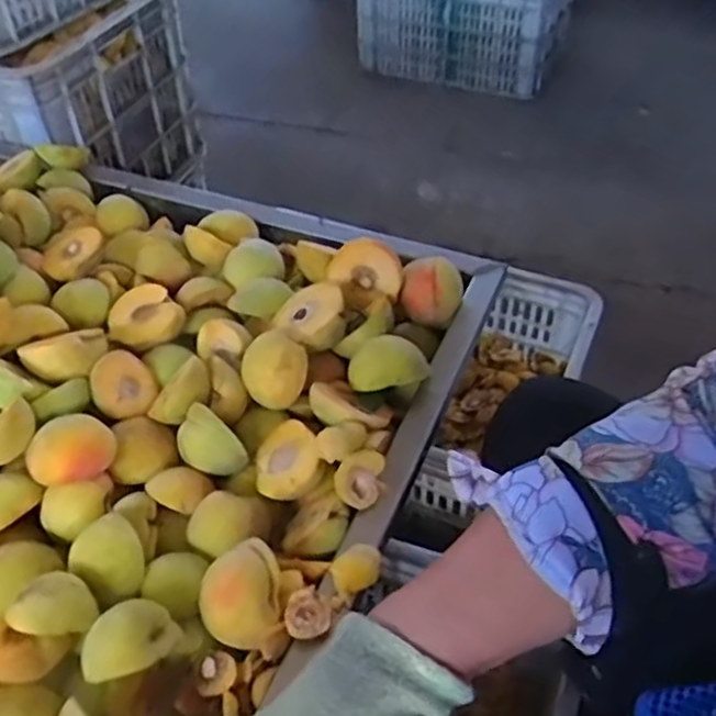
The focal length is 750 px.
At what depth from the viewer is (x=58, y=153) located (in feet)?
2.850

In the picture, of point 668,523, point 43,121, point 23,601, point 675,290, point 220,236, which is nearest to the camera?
point 668,523

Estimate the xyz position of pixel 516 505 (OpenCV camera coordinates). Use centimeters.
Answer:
(7.1, 6.7, 33.9)

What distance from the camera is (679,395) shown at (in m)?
0.348

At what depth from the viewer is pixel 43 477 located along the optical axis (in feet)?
1.800

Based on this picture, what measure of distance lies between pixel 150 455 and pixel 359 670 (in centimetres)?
33.8

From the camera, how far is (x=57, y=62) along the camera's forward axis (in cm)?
93.7

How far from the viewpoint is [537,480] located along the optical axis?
34.2cm

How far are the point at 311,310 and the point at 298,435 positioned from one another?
0.124m

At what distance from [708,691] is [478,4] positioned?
1.803 metres

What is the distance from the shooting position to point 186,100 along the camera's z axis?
3.935ft

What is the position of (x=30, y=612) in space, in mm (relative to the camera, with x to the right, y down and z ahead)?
(-202, 156, 462)

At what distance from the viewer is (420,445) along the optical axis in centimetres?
60.1

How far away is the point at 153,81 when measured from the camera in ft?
3.675

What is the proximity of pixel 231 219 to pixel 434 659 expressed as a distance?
1.856 ft

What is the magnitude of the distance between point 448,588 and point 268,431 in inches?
12.10

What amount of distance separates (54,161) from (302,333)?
0.440m

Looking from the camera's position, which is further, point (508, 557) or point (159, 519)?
point (159, 519)

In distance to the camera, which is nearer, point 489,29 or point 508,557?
point 508,557

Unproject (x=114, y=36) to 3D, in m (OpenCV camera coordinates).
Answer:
(-0.334, -0.441, 1.033)

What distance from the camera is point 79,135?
3.269 ft

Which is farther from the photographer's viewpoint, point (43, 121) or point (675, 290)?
point (675, 290)

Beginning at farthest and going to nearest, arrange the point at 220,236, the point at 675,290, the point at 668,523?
the point at 675,290, the point at 220,236, the point at 668,523
